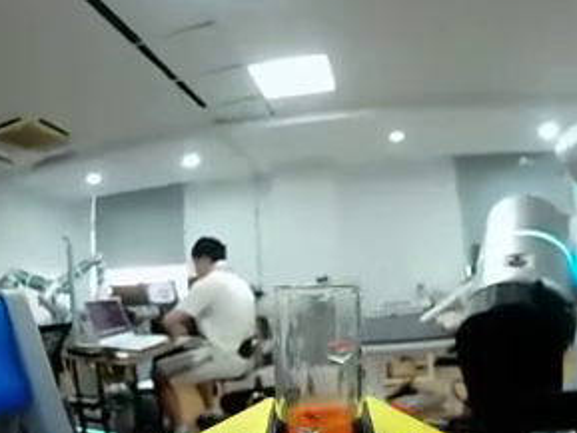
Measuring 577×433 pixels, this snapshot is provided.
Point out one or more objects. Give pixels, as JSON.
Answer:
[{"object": "tube", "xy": [320, 404]}]

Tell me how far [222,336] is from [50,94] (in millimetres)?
2372

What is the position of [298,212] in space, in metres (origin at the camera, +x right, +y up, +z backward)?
(0.129, 0.051, -5.485)

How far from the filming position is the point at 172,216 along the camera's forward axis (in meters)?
5.849

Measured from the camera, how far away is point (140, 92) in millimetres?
3278

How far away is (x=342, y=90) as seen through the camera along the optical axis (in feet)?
11.807

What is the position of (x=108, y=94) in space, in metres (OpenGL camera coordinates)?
(-1.489, 1.018, -3.192)

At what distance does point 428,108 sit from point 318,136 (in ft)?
4.002

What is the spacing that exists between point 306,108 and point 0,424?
394.2cm

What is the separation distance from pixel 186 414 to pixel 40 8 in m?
2.630

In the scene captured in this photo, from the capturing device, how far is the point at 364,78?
3.381 m

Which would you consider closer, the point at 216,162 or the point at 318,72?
the point at 318,72

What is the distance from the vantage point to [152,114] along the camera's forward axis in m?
3.737

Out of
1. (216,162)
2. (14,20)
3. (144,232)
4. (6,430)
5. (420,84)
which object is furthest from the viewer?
(144,232)

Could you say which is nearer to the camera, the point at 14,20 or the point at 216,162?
the point at 14,20

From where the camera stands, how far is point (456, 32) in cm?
264.0

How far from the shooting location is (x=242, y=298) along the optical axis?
2.501 meters

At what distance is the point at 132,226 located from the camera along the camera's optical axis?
5972 mm
